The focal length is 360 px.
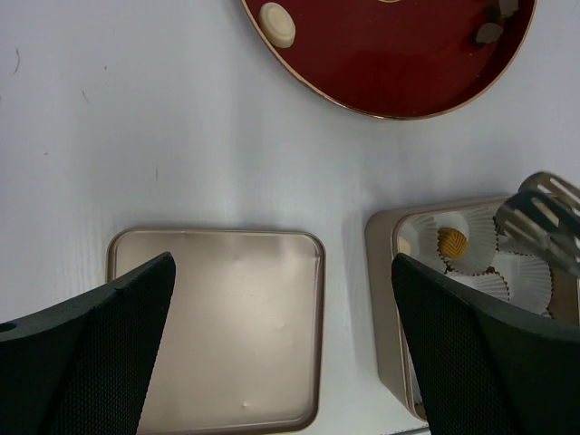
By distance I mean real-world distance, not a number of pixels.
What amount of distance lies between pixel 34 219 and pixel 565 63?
1.773 feet

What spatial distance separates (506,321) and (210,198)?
0.262m

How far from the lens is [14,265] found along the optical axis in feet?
0.914

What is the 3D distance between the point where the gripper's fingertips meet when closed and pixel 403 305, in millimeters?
51

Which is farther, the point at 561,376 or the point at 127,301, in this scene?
the point at 127,301

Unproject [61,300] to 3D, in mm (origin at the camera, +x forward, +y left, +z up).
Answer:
(287, 187, -66)

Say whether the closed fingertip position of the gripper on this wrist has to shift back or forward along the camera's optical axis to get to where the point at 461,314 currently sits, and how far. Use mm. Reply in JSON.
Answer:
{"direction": "back", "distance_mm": 57}

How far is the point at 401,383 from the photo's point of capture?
305mm

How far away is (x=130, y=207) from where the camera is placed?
11.64 inches

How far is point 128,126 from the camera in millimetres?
293

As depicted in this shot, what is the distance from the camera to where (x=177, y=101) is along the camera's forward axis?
30.0cm

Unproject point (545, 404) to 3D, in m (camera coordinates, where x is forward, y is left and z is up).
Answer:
(0.065, -0.047, -0.034)

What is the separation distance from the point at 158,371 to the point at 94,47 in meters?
0.275

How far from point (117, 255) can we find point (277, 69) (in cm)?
21.2

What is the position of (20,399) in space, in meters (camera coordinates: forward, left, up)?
(0.063, 0.049, -0.032)

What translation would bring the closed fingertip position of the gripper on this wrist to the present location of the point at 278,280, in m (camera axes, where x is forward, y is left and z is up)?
(0.176, 0.008, -0.037)

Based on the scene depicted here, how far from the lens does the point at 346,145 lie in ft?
1.095

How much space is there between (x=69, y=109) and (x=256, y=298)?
8.67 inches

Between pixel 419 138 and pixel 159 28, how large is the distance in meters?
0.255

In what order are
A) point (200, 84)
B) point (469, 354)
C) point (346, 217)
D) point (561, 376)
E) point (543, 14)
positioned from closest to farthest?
point (561, 376), point (469, 354), point (200, 84), point (346, 217), point (543, 14)

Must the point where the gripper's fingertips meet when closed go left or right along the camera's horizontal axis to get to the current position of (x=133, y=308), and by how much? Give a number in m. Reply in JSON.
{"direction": "left", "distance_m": 0.045}

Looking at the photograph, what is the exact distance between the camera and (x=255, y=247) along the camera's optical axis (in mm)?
319

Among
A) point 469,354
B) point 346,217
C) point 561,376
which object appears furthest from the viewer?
point 346,217

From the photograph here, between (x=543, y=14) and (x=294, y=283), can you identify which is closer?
(x=294, y=283)

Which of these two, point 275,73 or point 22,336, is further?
point 275,73

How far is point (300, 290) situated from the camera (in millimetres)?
330

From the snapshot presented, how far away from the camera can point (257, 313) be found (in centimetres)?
32.2
